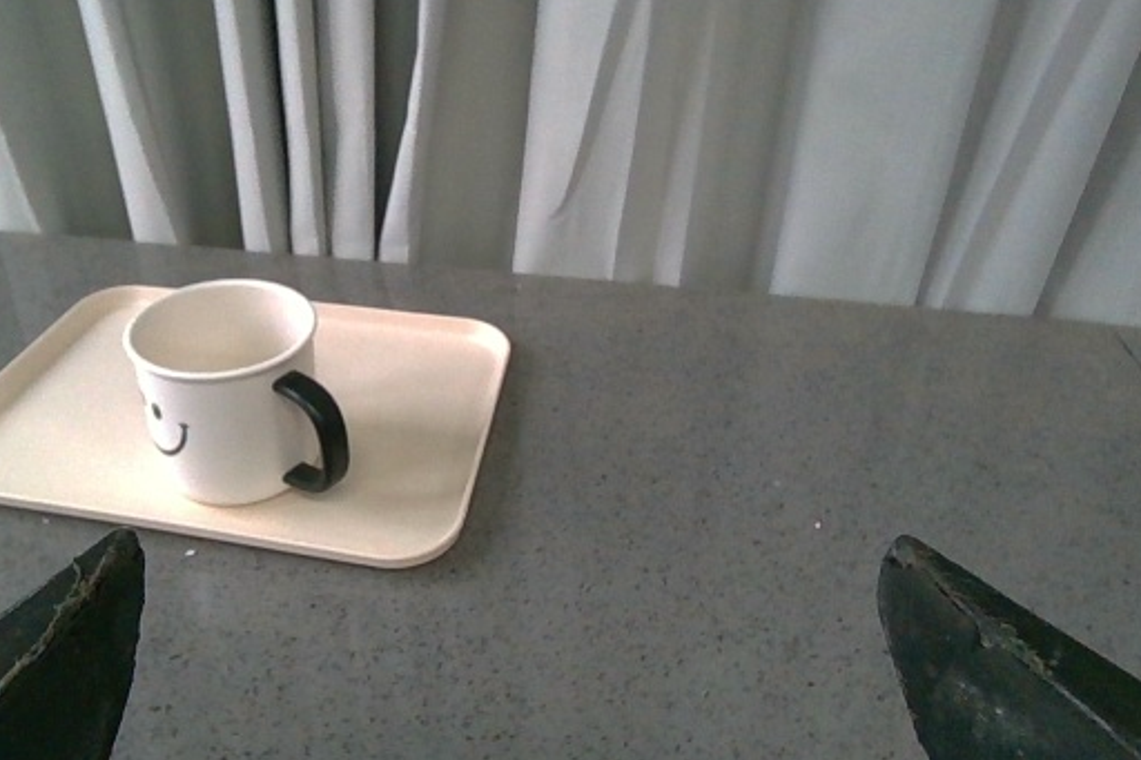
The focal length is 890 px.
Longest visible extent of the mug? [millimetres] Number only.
120
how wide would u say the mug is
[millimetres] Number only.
84
